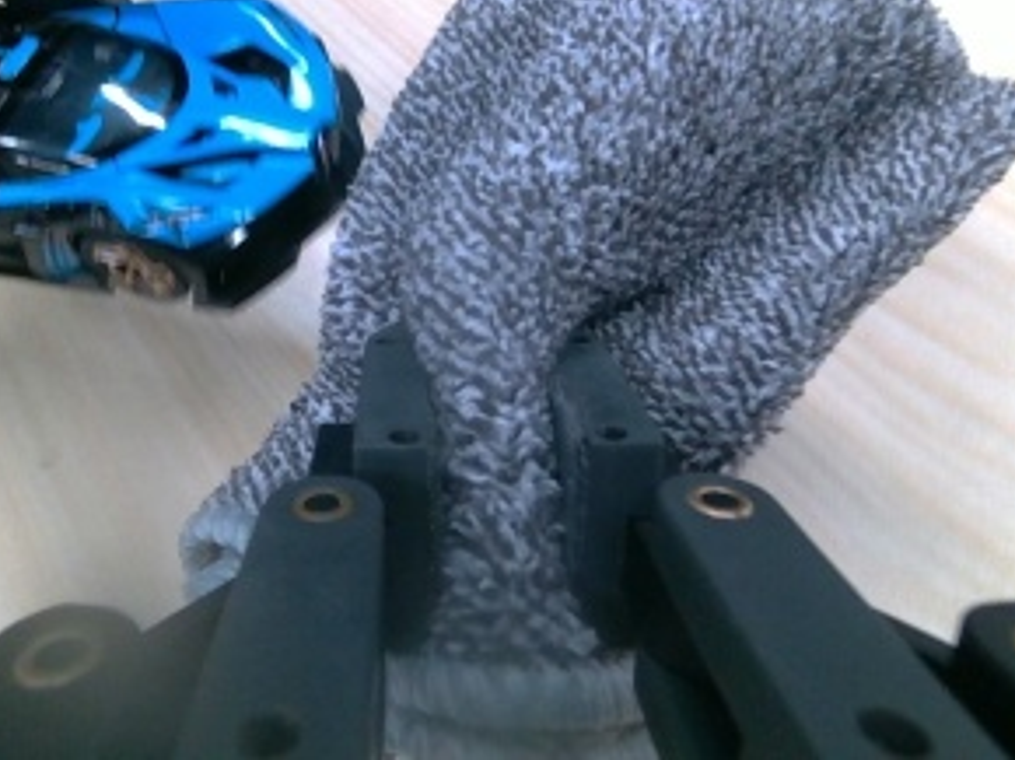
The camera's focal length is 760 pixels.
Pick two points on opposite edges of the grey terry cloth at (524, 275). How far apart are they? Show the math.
True size ≈ 6.7 cm
Edges: (362, 176), (767, 425)
Size in the image = √((767 - 362)² + (425 - 176)²) = 475 px
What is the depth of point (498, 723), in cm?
8.3
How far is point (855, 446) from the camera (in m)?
0.184
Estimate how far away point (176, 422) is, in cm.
21.2
